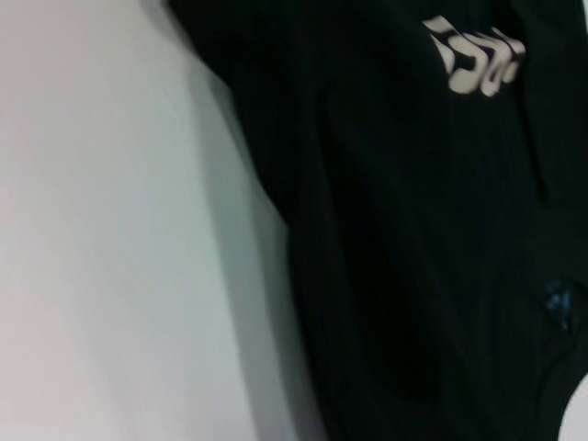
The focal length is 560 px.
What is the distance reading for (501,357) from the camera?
0.291 m

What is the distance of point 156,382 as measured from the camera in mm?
172

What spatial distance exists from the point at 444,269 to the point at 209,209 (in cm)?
13.4

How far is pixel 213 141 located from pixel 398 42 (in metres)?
0.107

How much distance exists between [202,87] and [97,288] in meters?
0.088

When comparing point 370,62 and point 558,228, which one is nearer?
point 370,62

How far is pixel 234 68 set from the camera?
0.219m

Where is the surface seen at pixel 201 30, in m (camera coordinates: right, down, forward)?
(-0.033, -0.073, 0.214)

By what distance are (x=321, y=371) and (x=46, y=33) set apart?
0.148 meters

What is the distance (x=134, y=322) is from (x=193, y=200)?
0.048 metres

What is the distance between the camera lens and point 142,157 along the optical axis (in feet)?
0.620

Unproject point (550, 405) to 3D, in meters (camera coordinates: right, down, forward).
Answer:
(0.145, 0.100, 0.311)

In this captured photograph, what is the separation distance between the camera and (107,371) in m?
0.164

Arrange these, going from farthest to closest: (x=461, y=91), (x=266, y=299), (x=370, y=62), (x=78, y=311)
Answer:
(x=461, y=91), (x=370, y=62), (x=266, y=299), (x=78, y=311)

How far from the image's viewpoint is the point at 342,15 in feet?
0.834

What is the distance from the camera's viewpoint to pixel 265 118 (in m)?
0.220

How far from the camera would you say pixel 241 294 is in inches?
7.90

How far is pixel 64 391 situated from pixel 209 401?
46 millimetres

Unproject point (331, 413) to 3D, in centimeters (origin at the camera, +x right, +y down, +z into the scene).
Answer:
(1.6, 7.1, 21.0)

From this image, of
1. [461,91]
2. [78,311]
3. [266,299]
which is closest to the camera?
[78,311]

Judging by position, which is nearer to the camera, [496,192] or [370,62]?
[370,62]

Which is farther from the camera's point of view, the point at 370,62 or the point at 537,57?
the point at 537,57

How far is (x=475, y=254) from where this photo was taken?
0.303m
